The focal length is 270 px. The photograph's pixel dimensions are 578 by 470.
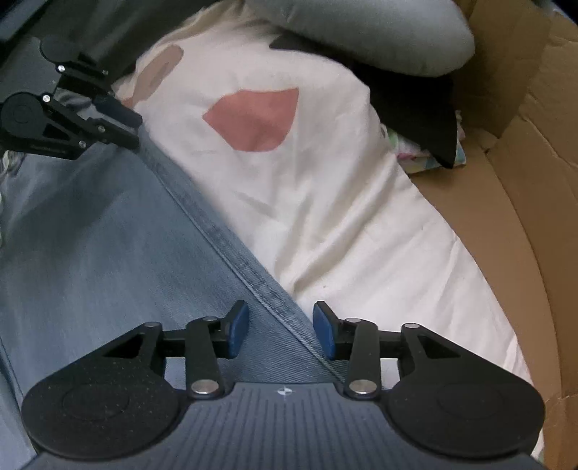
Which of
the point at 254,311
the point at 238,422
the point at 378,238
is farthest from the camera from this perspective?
the point at 378,238

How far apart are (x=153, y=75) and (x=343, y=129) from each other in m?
0.258

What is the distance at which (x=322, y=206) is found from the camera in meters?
0.189

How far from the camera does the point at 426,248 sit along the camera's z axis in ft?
0.606

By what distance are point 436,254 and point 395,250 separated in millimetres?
35

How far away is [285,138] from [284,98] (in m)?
0.036

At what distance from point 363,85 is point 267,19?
11.7 cm

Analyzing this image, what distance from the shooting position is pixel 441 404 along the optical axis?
0.046 metres

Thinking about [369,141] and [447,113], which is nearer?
[369,141]

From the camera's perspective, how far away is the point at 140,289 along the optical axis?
6.94 inches

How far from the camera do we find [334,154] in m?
0.184

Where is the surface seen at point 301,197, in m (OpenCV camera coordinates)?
(0.011, -0.035, 0.190)

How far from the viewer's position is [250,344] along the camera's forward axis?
155 mm

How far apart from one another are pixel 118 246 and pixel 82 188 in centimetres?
9.9

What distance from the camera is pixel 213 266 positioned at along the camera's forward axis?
173 mm

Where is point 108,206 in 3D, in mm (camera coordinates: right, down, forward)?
(-163, -36, 205)

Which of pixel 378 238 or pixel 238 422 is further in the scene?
pixel 378 238

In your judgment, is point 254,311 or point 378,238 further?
point 378,238

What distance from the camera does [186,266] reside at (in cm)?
17.7

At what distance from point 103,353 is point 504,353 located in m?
0.244

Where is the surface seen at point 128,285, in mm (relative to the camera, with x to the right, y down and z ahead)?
(-121, 30, 178)

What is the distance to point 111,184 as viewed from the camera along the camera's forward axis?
0.698 ft

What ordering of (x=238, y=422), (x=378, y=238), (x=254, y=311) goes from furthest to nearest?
(x=378, y=238) → (x=254, y=311) → (x=238, y=422)
